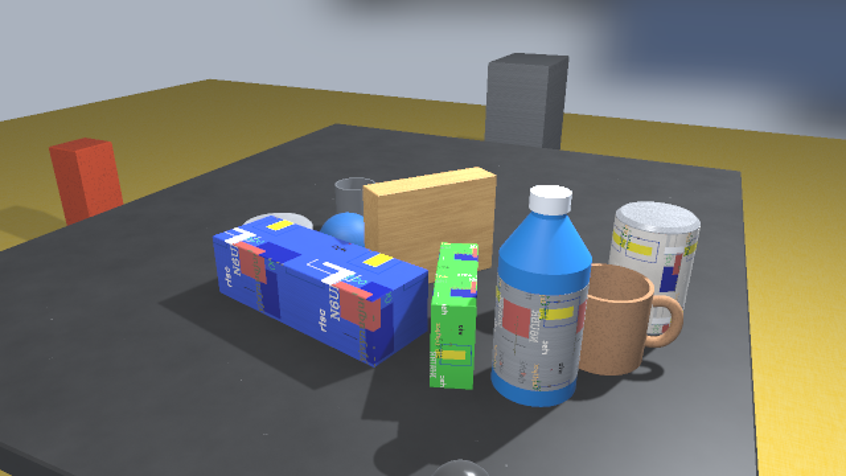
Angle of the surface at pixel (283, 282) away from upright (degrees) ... 0
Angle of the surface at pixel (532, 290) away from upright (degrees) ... 0
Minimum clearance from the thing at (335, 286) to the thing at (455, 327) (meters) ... 0.009
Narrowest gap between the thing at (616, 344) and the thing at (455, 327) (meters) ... 0.077
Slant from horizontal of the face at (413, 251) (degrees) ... 90
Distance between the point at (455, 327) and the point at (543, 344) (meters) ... 0.069
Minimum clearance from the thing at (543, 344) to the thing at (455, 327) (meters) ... 0.015
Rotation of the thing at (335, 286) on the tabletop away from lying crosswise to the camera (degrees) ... 38
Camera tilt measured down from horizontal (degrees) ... 23
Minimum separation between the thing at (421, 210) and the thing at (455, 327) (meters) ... 0.062
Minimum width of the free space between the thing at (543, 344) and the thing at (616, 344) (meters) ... 0.009
